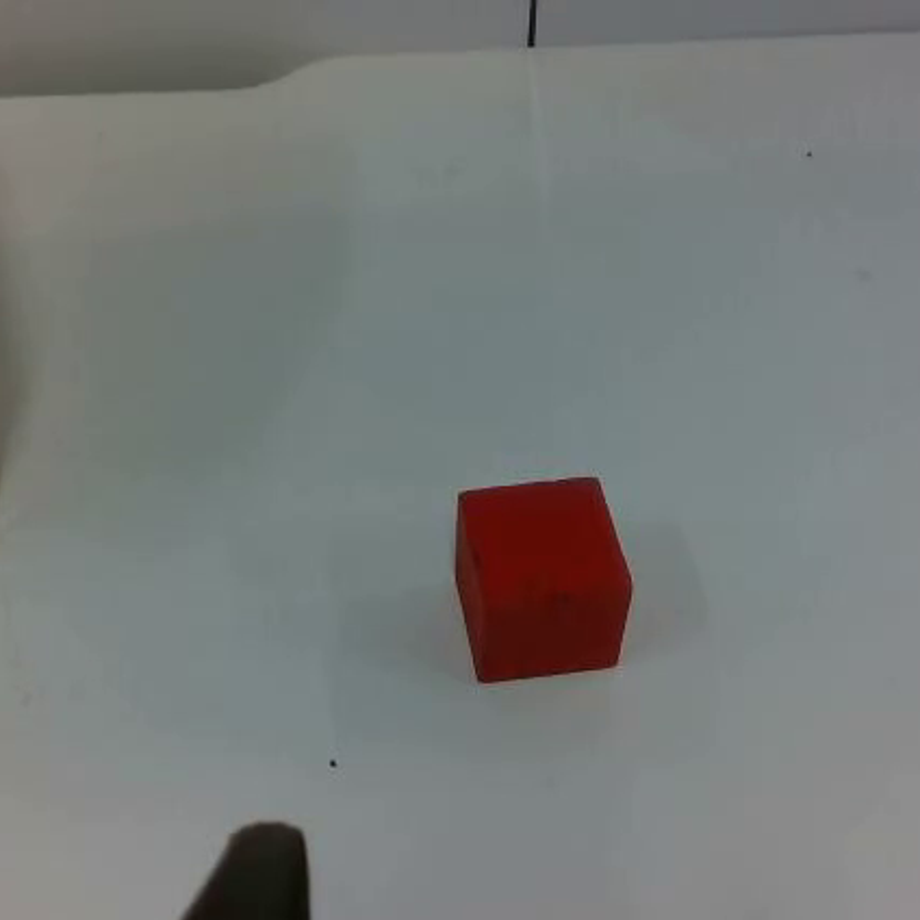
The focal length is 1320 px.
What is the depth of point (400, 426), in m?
0.548
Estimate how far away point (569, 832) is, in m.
0.424
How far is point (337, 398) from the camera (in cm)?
56.1
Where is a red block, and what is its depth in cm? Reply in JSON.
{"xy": [541, 578], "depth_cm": 42.7}
